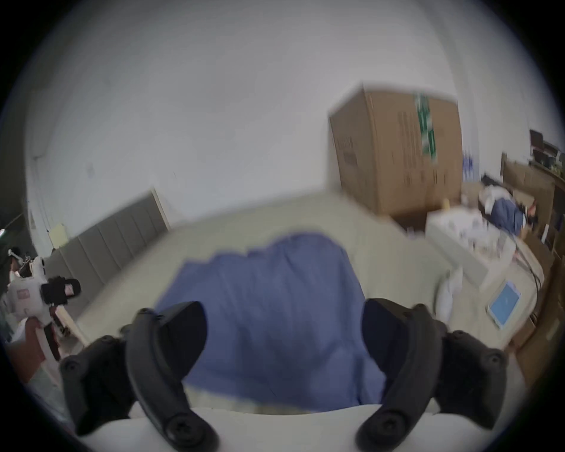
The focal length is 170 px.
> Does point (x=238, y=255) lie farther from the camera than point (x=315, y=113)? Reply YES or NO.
NO
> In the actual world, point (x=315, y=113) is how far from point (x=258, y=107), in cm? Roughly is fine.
38 centimetres
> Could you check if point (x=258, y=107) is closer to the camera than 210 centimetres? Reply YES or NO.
YES
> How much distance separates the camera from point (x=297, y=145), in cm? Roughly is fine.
106 centimetres
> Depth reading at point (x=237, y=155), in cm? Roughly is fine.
110 centimetres
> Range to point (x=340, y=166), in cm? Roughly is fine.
104 centimetres
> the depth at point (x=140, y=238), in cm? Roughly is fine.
97 centimetres
